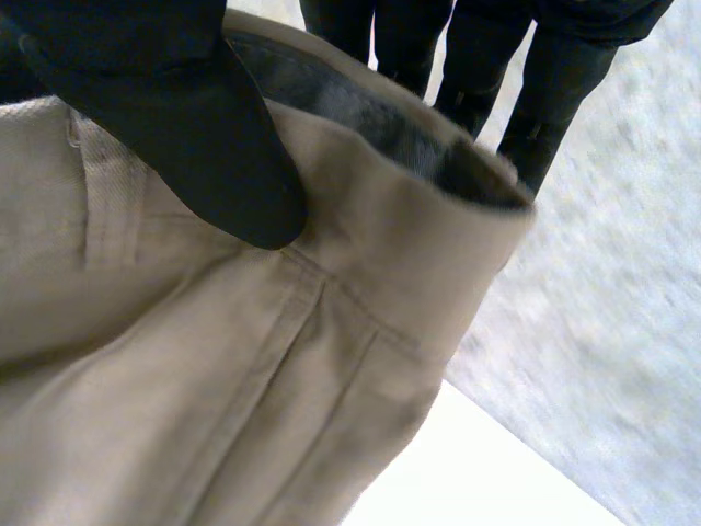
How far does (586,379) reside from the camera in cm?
54.2

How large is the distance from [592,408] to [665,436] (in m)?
0.08

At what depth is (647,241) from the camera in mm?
496

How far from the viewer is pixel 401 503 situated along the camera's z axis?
39.4cm

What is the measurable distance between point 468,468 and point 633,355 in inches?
9.56

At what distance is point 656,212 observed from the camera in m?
0.49

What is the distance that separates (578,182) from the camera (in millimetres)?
522

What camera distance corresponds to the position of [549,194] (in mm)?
538

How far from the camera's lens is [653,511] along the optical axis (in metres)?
0.52

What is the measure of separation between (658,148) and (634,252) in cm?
12.0

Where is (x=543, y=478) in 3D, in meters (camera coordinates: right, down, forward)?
(0.250, 0.278, 0.542)

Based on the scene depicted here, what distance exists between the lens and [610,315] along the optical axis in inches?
20.56

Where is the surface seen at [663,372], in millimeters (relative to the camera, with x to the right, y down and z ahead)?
(373, 133, 503)

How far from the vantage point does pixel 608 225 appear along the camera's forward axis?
513 millimetres

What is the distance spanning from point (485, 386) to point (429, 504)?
23.2cm

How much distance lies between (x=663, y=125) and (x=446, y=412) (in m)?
0.42

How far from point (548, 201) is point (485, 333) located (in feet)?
0.64

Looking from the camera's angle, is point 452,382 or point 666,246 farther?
point 452,382

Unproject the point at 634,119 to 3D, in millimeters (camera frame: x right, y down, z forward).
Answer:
(329, -159, 488)
